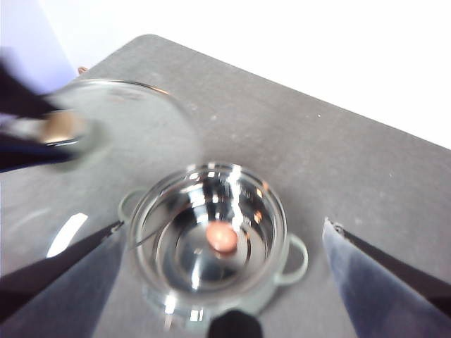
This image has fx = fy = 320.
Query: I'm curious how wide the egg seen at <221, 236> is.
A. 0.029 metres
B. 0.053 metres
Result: B
